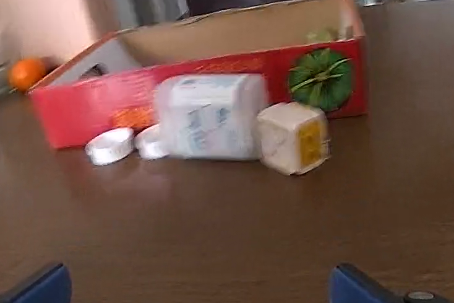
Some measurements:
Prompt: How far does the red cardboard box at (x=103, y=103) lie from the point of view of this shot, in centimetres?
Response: About 43.2 centimetres.

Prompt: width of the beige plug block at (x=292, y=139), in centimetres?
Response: About 5.2 centimetres.

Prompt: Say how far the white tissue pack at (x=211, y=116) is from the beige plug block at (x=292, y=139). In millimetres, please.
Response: About 68 millimetres.

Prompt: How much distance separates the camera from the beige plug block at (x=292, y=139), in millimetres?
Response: About 312 millimetres.

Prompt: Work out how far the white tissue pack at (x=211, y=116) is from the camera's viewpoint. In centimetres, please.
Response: About 34.6 centimetres.

